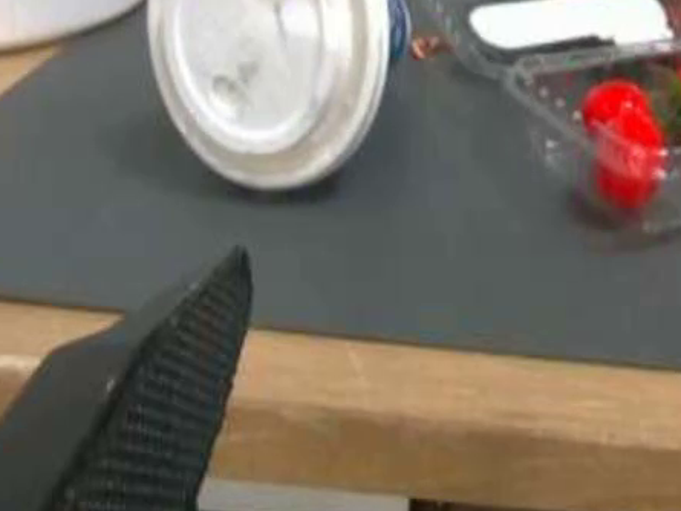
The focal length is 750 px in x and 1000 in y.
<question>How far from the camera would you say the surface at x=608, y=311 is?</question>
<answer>235 mm</answer>
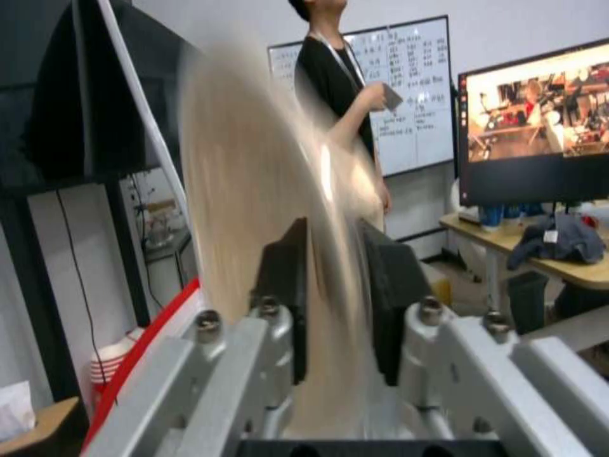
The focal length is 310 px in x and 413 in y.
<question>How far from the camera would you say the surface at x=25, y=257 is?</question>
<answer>670 mm</answer>
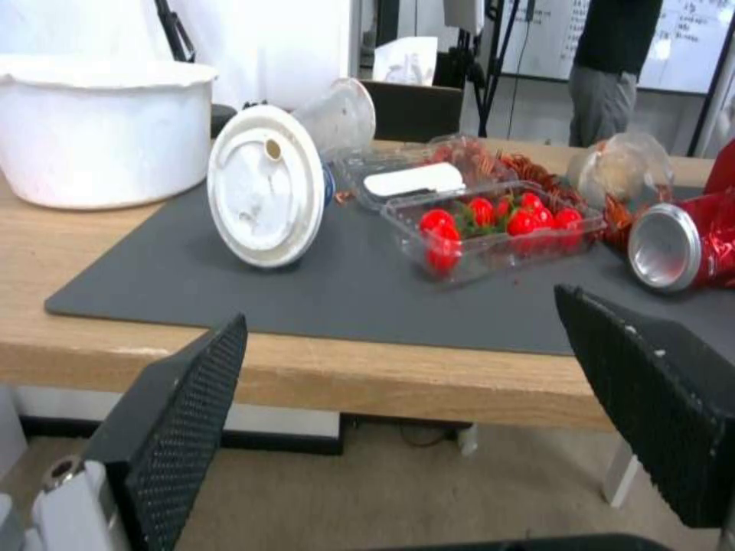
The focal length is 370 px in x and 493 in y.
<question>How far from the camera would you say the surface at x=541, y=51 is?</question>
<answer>2360 mm</answer>
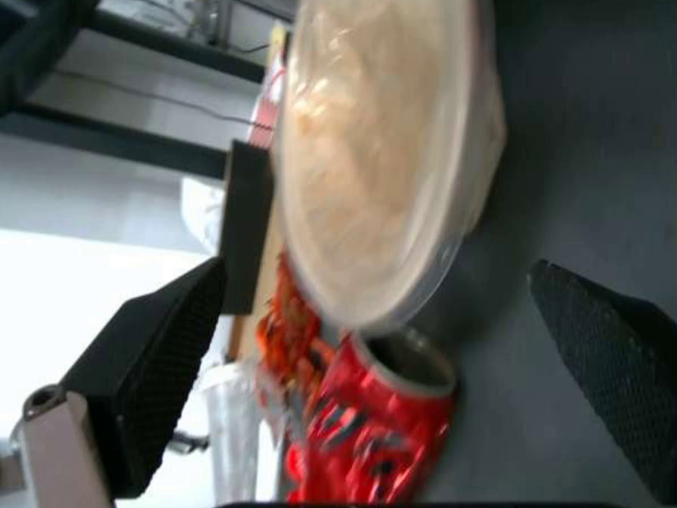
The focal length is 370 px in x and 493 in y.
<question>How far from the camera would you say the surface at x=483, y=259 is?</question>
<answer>192 mm</answer>
